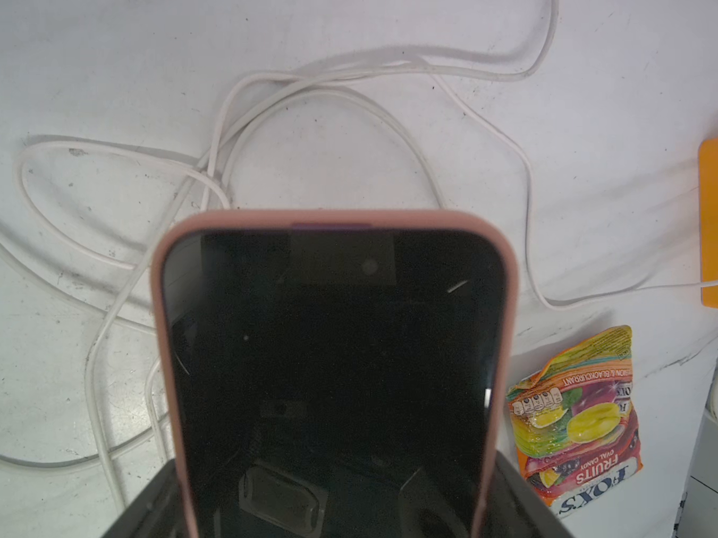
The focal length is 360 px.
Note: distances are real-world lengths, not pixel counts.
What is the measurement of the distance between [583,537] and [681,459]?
0.143 meters

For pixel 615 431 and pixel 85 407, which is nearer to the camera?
pixel 85 407

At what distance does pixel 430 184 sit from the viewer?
0.894ft

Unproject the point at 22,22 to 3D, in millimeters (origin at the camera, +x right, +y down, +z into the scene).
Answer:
(-177, -122, 167)

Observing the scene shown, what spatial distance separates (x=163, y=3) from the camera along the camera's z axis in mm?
190

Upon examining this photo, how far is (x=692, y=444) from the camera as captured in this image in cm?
44.7

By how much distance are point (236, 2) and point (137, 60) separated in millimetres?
66

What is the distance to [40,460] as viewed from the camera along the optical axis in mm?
201

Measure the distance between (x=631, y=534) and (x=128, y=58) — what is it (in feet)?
2.050

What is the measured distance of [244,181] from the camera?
22.2 cm

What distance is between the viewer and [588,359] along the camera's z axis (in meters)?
0.331

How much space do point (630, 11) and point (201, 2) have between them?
331 mm

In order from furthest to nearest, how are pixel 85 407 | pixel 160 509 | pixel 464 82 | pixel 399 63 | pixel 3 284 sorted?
1. pixel 464 82
2. pixel 399 63
3. pixel 85 407
4. pixel 3 284
5. pixel 160 509

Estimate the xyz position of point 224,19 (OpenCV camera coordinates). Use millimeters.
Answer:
(-81, -139, 203)

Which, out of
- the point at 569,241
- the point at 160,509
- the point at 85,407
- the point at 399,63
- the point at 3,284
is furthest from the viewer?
the point at 569,241

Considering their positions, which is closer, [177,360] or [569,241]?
[177,360]

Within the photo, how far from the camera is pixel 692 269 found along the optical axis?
1.292 ft

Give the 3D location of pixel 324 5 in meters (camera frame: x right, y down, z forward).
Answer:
(-0.022, -0.157, 0.224)

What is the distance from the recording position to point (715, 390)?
17.29 inches

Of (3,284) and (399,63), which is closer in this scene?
(3,284)

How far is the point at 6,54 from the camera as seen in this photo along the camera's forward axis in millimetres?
166

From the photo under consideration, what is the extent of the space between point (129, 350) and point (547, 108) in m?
0.346

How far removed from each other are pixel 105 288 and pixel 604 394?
0.387m
